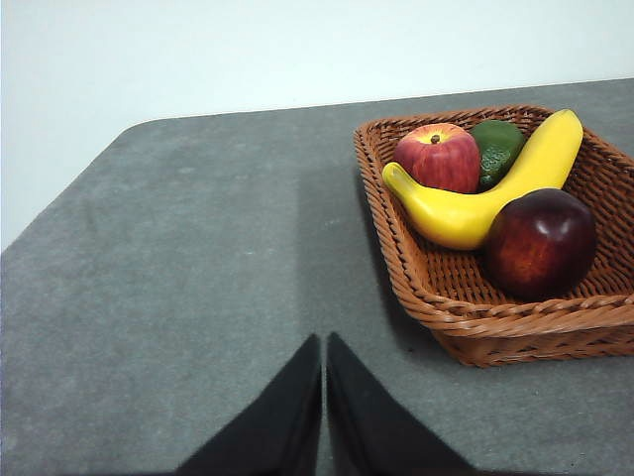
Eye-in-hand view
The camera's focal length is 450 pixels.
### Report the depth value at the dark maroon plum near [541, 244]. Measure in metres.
Roughly 0.260 m.

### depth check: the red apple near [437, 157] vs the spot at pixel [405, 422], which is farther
I'd go with the red apple near [437, 157].

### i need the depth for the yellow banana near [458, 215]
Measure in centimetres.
It's roughly 30.4 cm from the lens.

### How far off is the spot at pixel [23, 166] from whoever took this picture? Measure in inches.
That's 28.9 in.

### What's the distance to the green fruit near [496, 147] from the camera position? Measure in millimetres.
It's roughly 381 mm from the lens.

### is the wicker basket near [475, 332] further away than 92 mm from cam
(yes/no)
Yes

